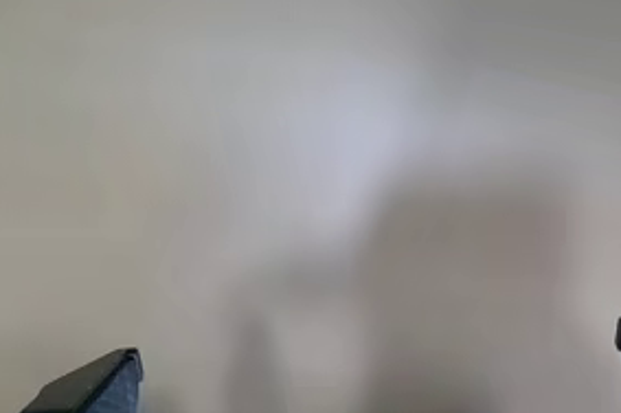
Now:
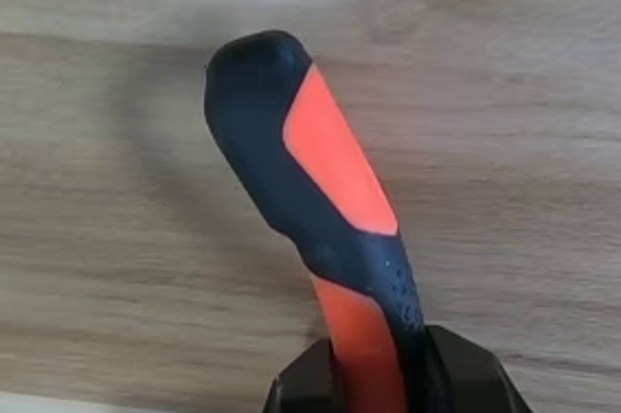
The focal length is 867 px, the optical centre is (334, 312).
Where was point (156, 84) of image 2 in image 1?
out of view
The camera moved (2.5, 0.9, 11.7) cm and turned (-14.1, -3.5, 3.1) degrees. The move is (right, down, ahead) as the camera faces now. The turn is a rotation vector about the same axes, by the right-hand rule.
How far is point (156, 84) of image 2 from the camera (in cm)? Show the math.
In image 1: out of view, so can't triangulate
Estimated depth: about 13.7 cm
